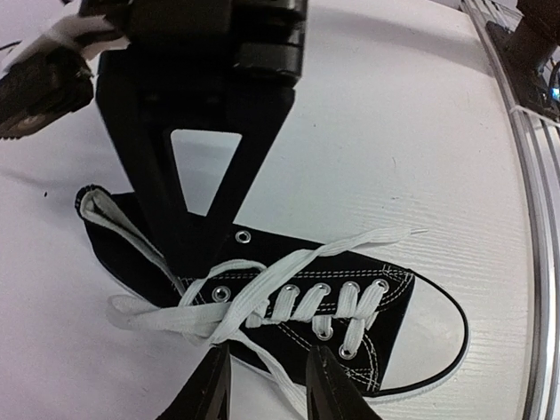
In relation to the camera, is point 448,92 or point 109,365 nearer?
point 109,365

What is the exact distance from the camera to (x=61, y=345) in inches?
6.63

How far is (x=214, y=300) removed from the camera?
14.4 centimetres

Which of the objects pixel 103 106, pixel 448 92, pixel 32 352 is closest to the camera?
pixel 103 106

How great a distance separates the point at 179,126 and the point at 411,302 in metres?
0.144

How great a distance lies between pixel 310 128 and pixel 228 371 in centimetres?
20.5

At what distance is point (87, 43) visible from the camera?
10.0cm

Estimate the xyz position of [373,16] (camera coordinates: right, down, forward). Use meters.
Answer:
(0.130, -0.263, 0.342)

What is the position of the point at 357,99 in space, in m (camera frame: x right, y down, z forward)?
(0.074, -0.104, 0.268)

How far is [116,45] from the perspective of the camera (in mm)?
109

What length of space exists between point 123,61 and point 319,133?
0.191 meters

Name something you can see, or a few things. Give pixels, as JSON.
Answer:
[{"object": "loose lace strand", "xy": [278, 374]}]

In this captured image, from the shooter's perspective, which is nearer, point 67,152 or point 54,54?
point 54,54

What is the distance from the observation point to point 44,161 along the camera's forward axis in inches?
9.30

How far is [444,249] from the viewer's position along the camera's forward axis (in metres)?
0.207

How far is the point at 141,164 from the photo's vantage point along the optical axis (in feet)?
0.309

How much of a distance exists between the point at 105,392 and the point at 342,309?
169mm

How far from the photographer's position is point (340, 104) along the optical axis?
0.867 ft
